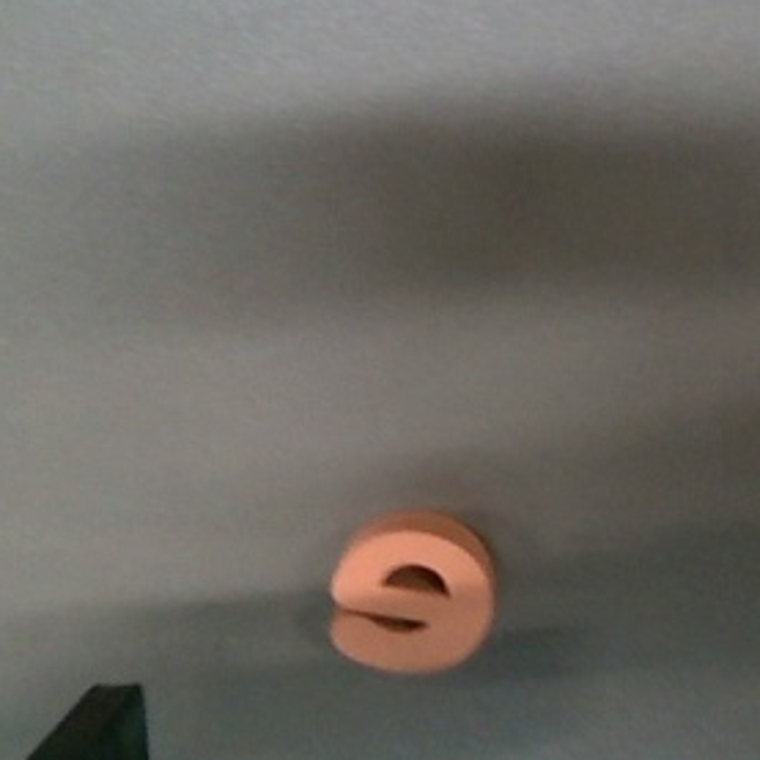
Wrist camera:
<question>What width must the gripper clear to close on the orange letter at (412, 588)?</question>
<answer>2.5 centimeters</answer>
<question>how far away is the orange letter at (412, 588) from the camera in this shot</question>
<answer>16.8 centimeters</answer>
